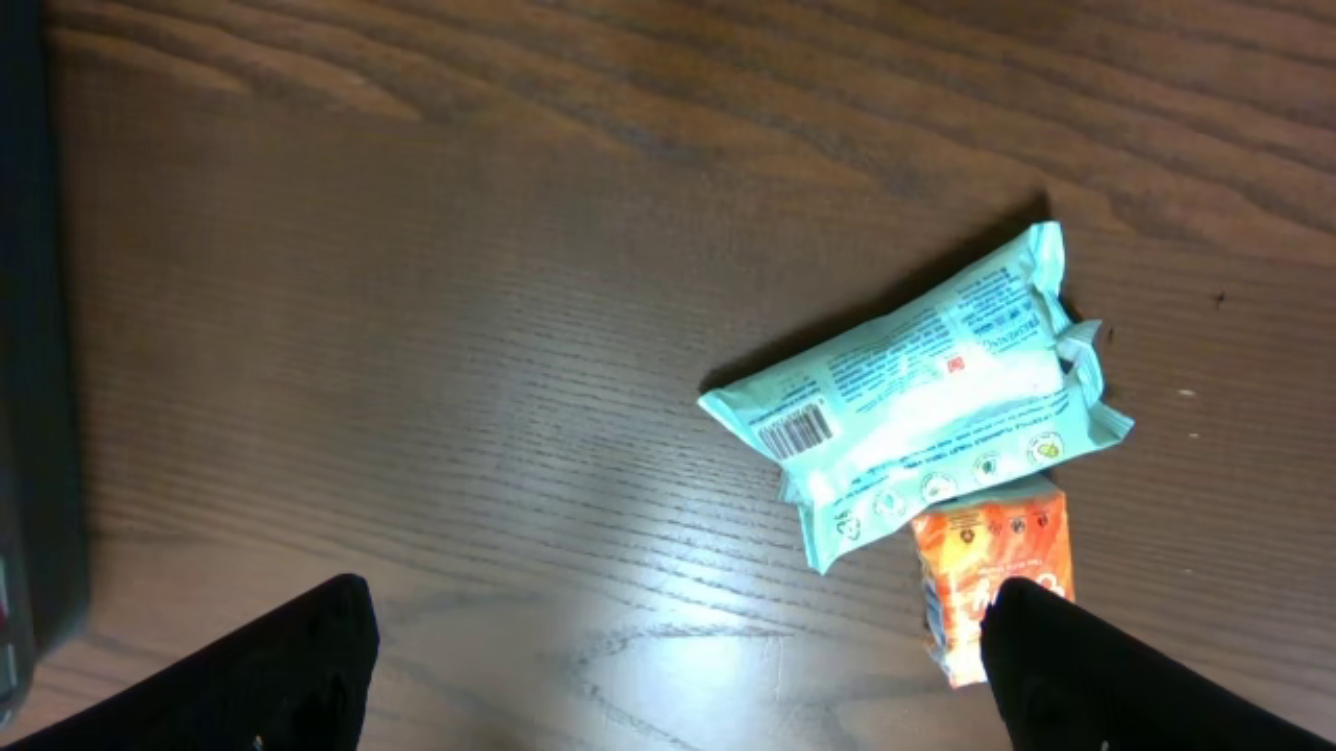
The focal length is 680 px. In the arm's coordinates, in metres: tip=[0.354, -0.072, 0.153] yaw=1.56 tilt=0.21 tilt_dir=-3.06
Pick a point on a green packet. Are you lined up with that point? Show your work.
Green packet: at (940, 403)
Spot straight below the gripper: (679, 357)
Gap right in the image ≈ 0.088 m
Gap up in the image ≈ -0.008 m
Image right, in the arm's axes = (cos(yaw), sin(yaw)) = (cos(1.56), sin(1.56)) = (0.011, 1.000)
Image up, in the arm's axes = (-sin(yaw), cos(yaw)) = (-1.000, 0.011)
Move = gap right × image right + gap up × image up = 0.088 × (0.011, 1.000) + (-0.008) × (-1.000, 0.011) = (0.009, 0.088) m
New position = tip + move = (0.354, -0.072) + (0.009, 0.088) = (0.363, 0.016) m
Length of the move = √(0.009² + 0.088²) = 0.088 m
Lined up (within 0.02 m)? 0.088 ≥ 0.02, so no
